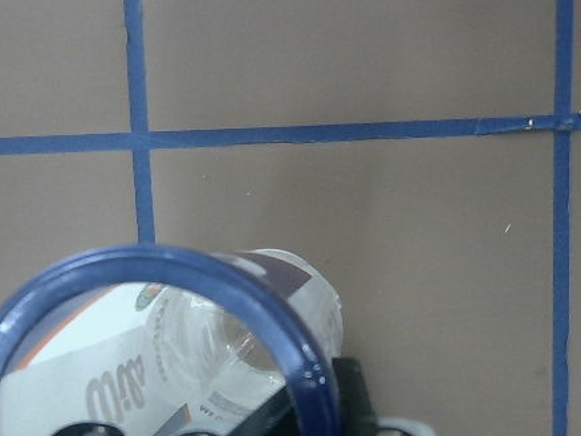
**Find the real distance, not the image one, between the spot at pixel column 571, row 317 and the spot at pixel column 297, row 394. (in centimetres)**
29.4 centimetres

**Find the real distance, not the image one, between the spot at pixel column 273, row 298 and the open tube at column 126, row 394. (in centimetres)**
6.1 centimetres

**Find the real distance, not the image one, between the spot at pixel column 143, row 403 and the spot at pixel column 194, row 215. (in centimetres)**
19.4 centimetres

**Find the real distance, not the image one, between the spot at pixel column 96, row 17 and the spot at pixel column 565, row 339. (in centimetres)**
33.1 centimetres

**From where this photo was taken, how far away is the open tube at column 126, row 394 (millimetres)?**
169 millimetres

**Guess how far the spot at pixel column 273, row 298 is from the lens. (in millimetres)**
137 millimetres

